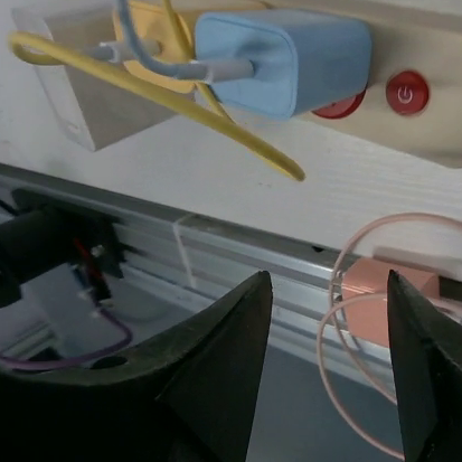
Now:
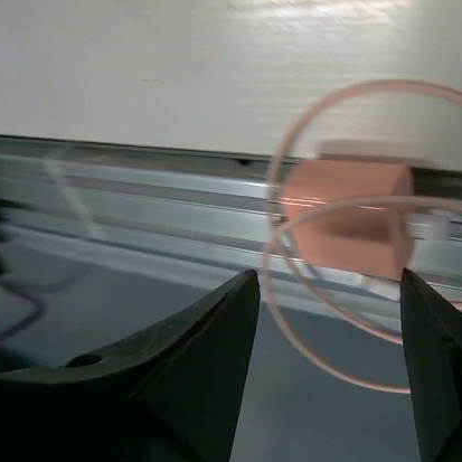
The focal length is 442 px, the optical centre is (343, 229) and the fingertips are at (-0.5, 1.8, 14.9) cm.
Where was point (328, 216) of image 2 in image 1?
[373, 301]
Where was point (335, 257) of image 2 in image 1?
[374, 334]
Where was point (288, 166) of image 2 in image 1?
[350, 259]
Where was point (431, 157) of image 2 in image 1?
[454, 271]
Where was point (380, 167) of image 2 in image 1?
[416, 272]
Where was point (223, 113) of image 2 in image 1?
[309, 214]
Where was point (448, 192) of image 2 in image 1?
out of view
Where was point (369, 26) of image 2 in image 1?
[418, 179]
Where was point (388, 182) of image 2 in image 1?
[421, 284]
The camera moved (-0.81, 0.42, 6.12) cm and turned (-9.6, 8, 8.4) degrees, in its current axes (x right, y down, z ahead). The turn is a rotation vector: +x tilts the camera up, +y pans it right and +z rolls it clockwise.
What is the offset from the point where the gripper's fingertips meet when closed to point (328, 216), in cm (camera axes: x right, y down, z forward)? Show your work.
Same point in image 1: (373, 301)
Lens distortion: small
Corrected for the turn = (373, 301) rotated by (9.6, -8, -8.4) degrees = (316, 226)
Disparity in x = 316 - 328 = -12 px
Pixels from centre = 316 - 343 = -27 px
Depth = (focal length * move right - pixels from centre * move ahead) / disparity = (442 * (-0.81) - (-27) * 6.12) / (-12) = (-358.02 - (-165.24)) / (-12) = -192.78 / (-12) = 16.1 cm
Right of the camera = (x - centre x) * depth / focal length = (328 - 343) * 16.1 / 442 = -0.5 cm
Down from the camera = (y - centre y) * depth / focal length = (216 - 229) * 16.1 / 442 = -0.5 cm
From the fingertips = (right, down, depth) - fingertips = (-0.5, -0.5, 16.1) - (-0.5, 1.8, 14.9) = (0.0, -2.3, 1.2) cm
Would the fingertips close on that exact spot? no
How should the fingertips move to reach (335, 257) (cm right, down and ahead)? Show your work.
Same point in image 1: (374, 334)
Lens distortion: small
Corrected for the turn = (374, 334) rotated by (9.6, -8, -8.4) degrees = (322, 257)
Disparity in x = 322 - 335 = -13 px
Pixels from centre = 322 - 343 = -21 px
Depth = (focal length * move right - pixels from centre * move ahead) / disparity = (442 * (-0.81) - (-21) * 6.12) / (-13) = (-358.02 - (-128.52)) / (-13) = -229.5 / (-13) = 17.7 cm
Right of the camera = (x - centre x) * depth / focal length = (335 - 343) * 17.7 / 442 = -0.3 cm
Down from the camera = (y - centre y) * depth / focal length = (257 - 229) * 17.7 / 442 = 1.1 cm
From the fingertips = (right, down, depth) - fingertips = (-0.3, 1.1, 17.7) - (-0.5, 1.8, 14.9) = (0.2, -0.7, 2.8) cm
Would the fingertips close on that exact spot? no
